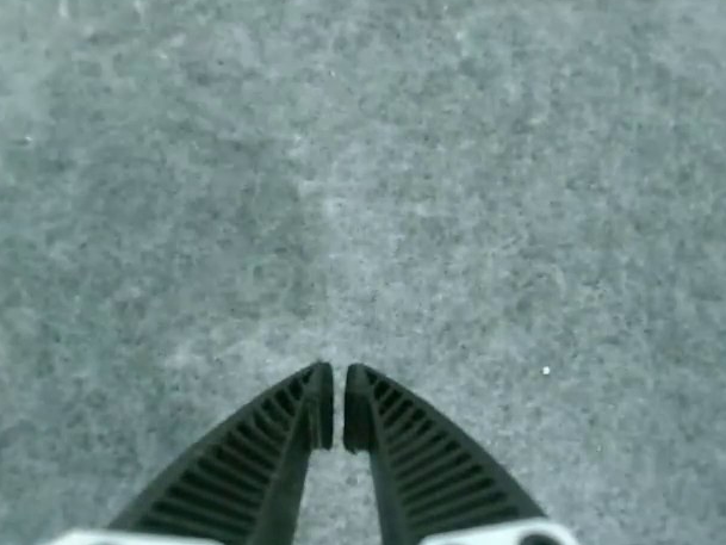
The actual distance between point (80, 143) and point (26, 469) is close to 79 mm.
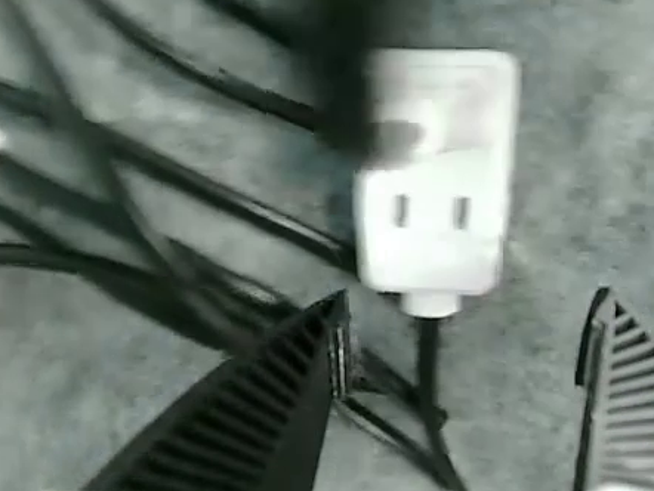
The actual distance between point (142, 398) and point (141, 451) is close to 100 mm.
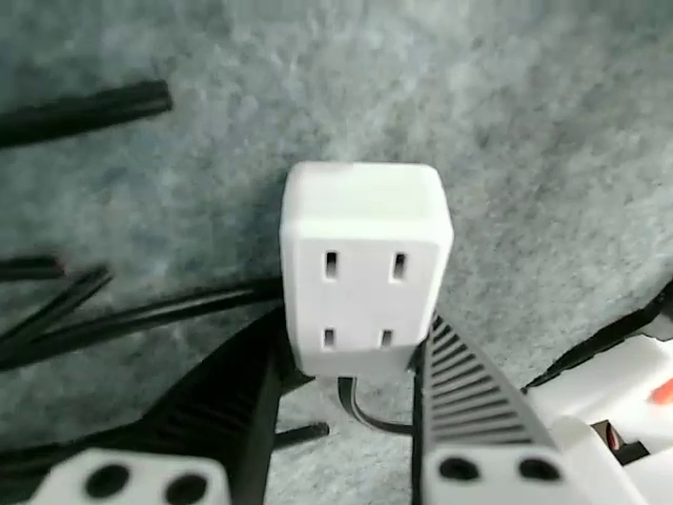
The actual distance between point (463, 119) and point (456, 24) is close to 20 mm.
